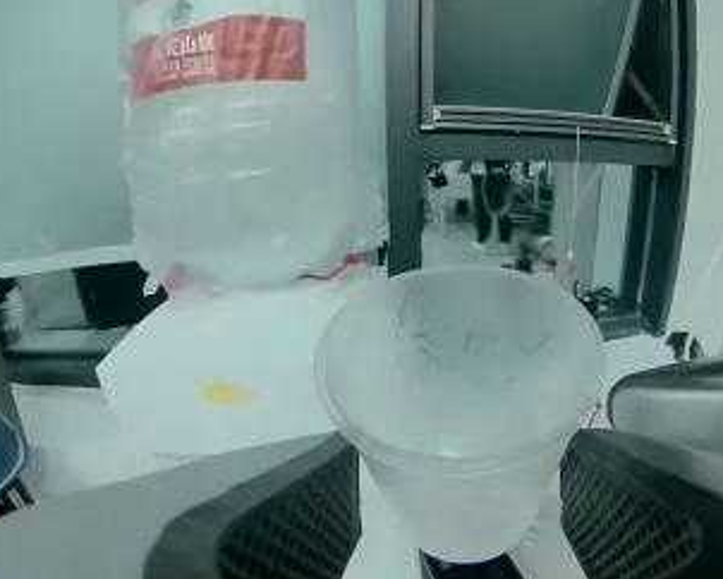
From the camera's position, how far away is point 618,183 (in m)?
1.136

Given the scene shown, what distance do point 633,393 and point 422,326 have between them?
81 millimetres

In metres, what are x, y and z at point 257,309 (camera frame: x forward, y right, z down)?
(0.383, -0.107, 0.021)

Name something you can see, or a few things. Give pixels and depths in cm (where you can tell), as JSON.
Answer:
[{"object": "translucent plastic cup", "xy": [463, 391]}, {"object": "dispenser", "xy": [233, 364], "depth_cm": 32.5}]

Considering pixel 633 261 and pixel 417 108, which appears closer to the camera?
pixel 417 108

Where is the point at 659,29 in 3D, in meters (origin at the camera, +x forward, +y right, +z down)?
(0.730, 0.920, -0.857)

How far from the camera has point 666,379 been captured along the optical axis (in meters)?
0.097

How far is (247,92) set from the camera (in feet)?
0.943

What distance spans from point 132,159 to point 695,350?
1.403 m

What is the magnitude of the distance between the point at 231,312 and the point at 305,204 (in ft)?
0.437

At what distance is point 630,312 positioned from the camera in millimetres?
1124

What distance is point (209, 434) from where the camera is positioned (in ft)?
1.145

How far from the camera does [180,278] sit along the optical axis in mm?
378

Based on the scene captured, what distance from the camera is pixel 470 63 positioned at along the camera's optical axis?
3.122 ft

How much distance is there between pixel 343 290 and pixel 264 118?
0.682ft

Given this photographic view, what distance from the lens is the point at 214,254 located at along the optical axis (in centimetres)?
36.0

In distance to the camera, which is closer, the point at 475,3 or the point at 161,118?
the point at 161,118

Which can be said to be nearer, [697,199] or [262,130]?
[262,130]
